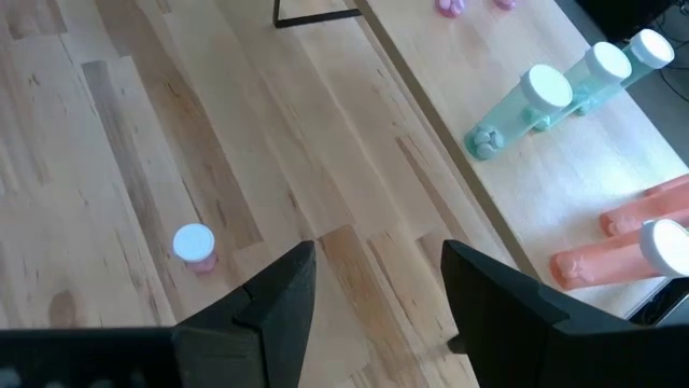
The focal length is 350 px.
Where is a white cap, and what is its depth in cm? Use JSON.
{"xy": [195, 240], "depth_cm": 24.0}
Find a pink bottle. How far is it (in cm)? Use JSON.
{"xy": [644, 253], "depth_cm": 15.5}
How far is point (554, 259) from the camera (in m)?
0.21
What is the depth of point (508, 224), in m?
0.21
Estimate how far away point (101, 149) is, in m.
0.30
